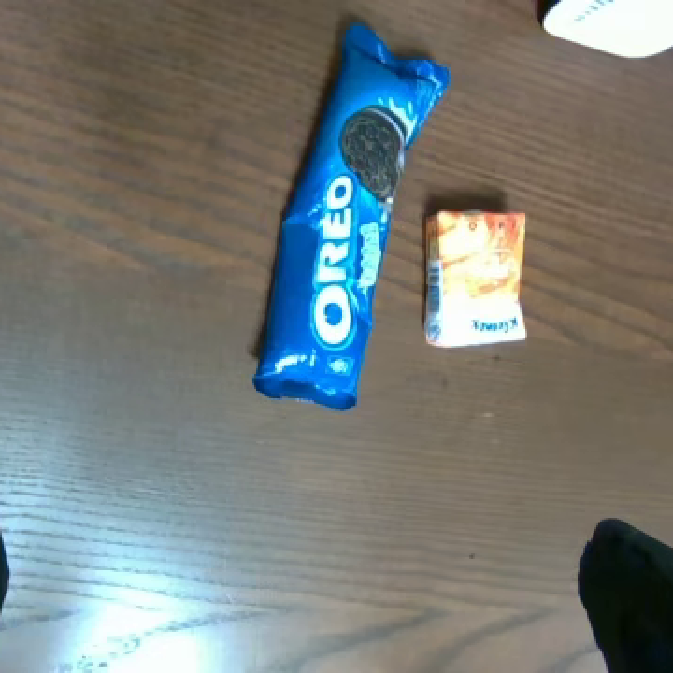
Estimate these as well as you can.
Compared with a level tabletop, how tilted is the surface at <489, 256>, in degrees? 6
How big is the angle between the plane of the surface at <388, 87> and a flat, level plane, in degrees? 20
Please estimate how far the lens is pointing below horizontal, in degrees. 69
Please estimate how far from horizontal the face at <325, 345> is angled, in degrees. 4
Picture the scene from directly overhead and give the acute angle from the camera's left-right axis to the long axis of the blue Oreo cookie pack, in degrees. 73
